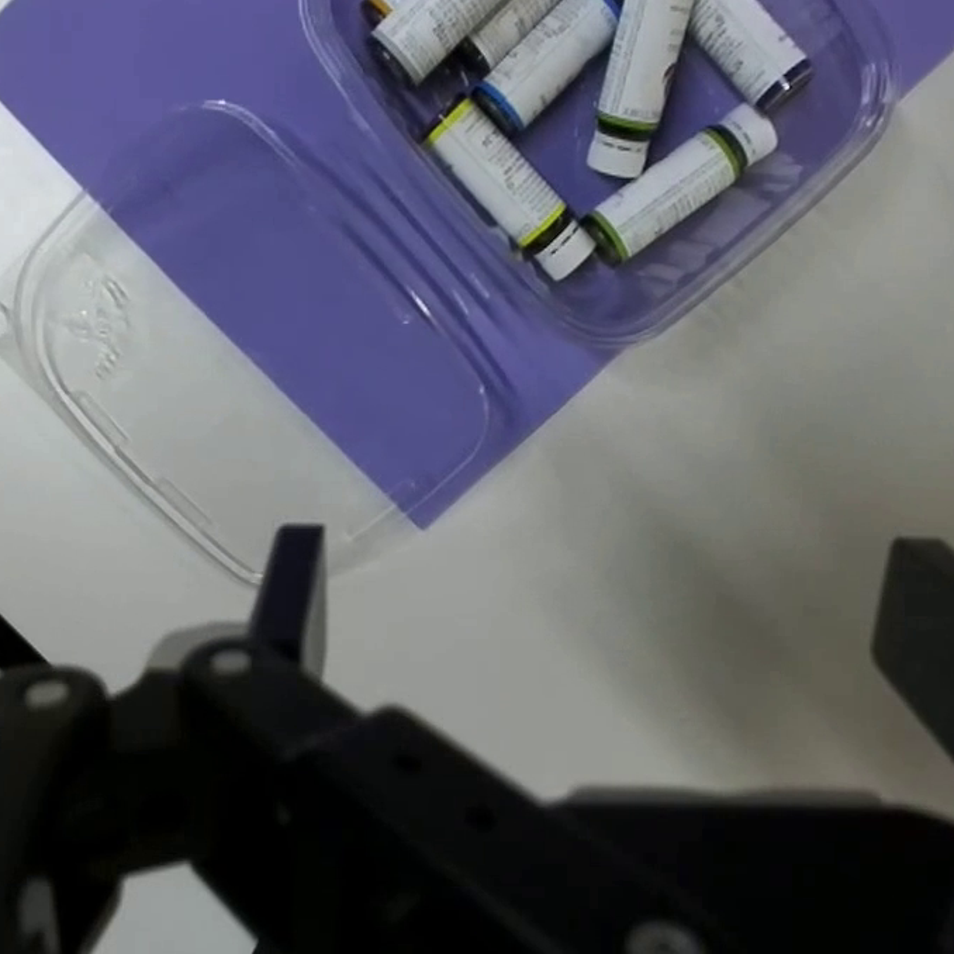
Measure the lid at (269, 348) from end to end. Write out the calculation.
Physical size ≈ 19.0 cm
Opposite edges: (95, 185), (440, 508)
Size in pixels = √((440 − 95)² + (508 − 185)²) = 473 px
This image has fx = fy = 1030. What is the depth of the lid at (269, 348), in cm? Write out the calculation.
Depth = focal length × physical size ÷ size in pixels = 1030 × 19.0 ÷ 473 = 41.4 cm
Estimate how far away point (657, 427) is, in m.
0.438
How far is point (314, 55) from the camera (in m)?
0.398
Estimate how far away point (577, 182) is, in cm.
41.1
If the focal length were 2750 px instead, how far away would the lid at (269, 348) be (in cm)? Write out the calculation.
Depth = focal length × physical size ÷ size in pixels = 2750 × 19.0 ÷ 473 = 110.5 cm
